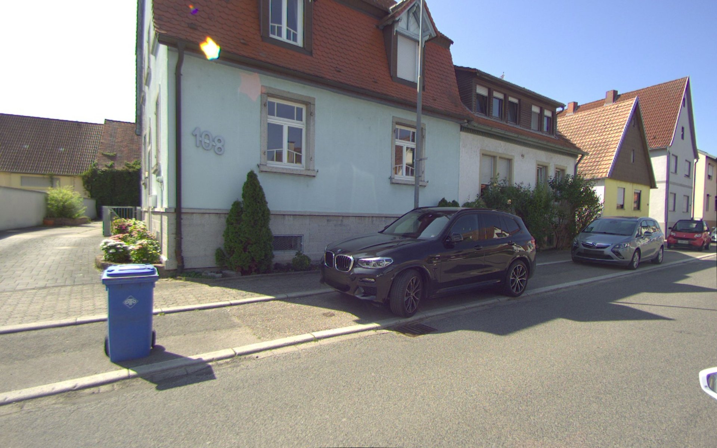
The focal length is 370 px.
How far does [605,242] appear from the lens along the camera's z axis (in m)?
11.5

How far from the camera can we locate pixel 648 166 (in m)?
27.4

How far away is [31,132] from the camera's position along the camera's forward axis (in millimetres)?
35443

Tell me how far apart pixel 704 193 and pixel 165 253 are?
47458 millimetres

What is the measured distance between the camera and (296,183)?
9277mm

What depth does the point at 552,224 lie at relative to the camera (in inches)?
630

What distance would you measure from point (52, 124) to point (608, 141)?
158ft

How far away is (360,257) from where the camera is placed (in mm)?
5592

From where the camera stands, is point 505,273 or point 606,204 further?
point 606,204

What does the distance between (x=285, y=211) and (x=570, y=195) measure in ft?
40.2

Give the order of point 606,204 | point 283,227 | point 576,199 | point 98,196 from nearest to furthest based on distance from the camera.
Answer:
point 283,227
point 576,199
point 606,204
point 98,196

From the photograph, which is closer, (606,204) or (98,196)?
(606,204)

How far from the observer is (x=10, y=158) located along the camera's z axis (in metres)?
33.0

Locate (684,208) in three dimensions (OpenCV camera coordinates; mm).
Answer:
(27579, -1491, 31374)

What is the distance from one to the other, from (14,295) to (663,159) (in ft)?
115

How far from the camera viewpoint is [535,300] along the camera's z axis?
6.85m

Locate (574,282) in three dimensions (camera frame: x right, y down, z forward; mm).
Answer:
(5116, 1292, 8831)

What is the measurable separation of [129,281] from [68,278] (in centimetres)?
461

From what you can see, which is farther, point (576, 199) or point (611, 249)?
point (576, 199)

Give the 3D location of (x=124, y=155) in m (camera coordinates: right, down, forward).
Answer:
(-23.85, -6.86, 37.12)

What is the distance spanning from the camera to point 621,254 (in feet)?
37.5

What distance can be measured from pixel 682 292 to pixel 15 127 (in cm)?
4944

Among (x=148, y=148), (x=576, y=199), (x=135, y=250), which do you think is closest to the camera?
(x=135, y=250)
